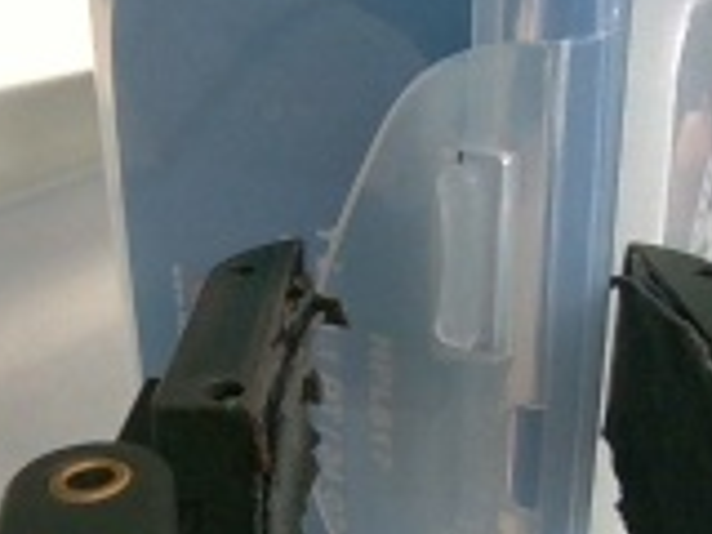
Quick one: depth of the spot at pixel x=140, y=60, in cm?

13.6 cm.

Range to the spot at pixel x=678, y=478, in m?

0.085 m.

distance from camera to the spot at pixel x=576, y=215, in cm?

9.6 cm.

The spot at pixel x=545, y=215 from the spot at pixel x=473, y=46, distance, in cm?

1.8 cm.

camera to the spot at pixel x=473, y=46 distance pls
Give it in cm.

9.7 cm.

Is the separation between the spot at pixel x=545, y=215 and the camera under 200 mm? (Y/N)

Y.

